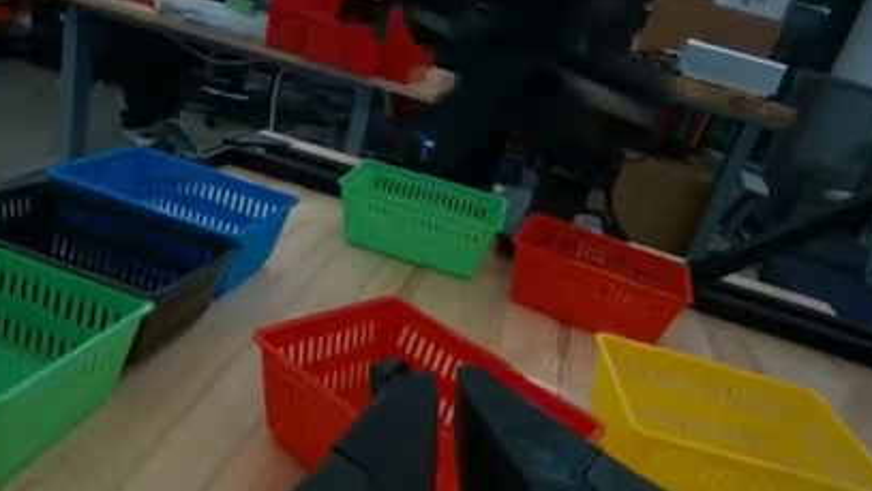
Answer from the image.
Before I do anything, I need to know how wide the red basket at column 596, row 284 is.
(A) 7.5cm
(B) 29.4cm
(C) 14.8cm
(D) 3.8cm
(C) 14.8cm
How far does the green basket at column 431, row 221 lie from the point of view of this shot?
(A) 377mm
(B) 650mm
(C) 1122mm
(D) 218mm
(B) 650mm
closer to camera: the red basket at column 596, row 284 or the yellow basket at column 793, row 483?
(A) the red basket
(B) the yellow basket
(B) the yellow basket
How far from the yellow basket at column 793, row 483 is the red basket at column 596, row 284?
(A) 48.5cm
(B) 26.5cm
(B) 26.5cm
